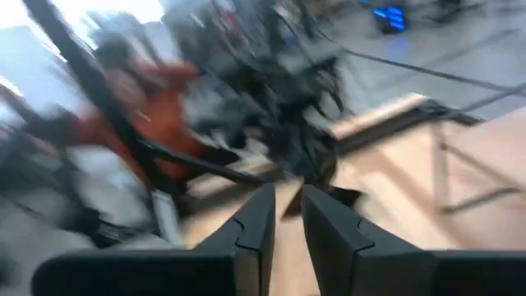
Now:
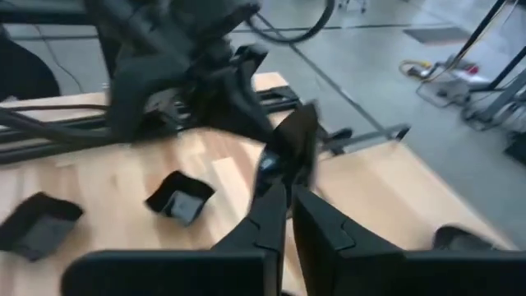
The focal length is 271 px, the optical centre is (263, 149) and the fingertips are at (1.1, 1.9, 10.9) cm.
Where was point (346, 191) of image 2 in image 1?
[496, 151]
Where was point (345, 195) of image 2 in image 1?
[495, 154]
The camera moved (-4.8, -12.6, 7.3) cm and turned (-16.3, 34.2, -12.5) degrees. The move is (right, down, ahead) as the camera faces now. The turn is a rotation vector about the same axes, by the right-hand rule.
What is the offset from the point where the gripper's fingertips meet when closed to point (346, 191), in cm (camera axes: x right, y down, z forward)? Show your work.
In image 1: (496, 151)
Lens distortion: small
Without the rotation = (496, 151) rotated by (16.3, -34.2, 12.5) degrees = (299, 104)
Disparity in y = 104 - 191 = -87 px
Pixels from centre = 104 - 149 = -45 px
Depth = (focal length × move down - pixels from centre × move ahead) / disparity = (271 × (-12.6) - (-45) × 7.3) / (-87) = (-3414.6 - (-328.5)) / (-87) = -3086.1 / (-87) = 35.5 cm
Right of the camera = (x - centre x) × depth / focal length = (346 - 263) × 35.5 / 271 = 10.9 cm
Down from the camera = (y - centre y) × depth / focal length = (191 - 149) × 35.5 / 271 = 5.5 cm
From the fingertips = (right, down, depth) - fingertips = (10.9, 5.5, 35.5) - (1.1, 1.9, 10.9) = (9.8, 3.6, 24.6) cm
Between the fingers? no
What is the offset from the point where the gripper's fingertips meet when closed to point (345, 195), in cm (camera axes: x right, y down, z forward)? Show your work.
In image 1: (495, 154)
Lens distortion: small
Without the rotation = (495, 154) rotated by (16.3, -34.2, 12.5) degrees = (298, 106)
Disparity in y = 106 - 195 = -89 px
Pixels from centre = 106 - 149 = -43 px
Depth = (focal length × move down - pixels from centre × move ahead) / disparity = (271 × (-12.6) - (-43) × 7.3) / (-89) = (-3414.6 - (-313.9)) / (-89) = -3100.7 / (-89) = 34.8 cm
Right of the camera = (x - centre x) × depth / focal length = (345 - 263) × 34.8 / 271 = 10.5 cm
Down from the camera = (y - centre y) × depth / focal length = (195 - 149) × 34.8 / 271 = 5.9 cm
From the fingertips = (right, down, depth) - fingertips = (10.5, 5.9, 34.8) - (1.1, 1.9, 10.9) = (9.4, 4.0, 23.9) cm
Between the fingers? no
